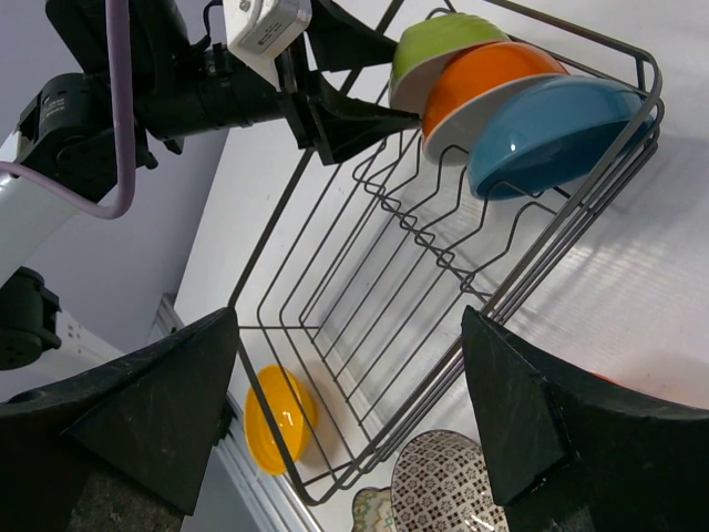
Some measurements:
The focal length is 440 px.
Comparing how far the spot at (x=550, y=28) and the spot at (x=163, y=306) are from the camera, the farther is the spot at (x=163, y=306).
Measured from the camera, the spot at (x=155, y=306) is 95 cm away.
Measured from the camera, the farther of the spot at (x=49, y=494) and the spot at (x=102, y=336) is the spot at (x=102, y=336).
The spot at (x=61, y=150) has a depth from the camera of 29 cm.
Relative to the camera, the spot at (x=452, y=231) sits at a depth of 43 cm.
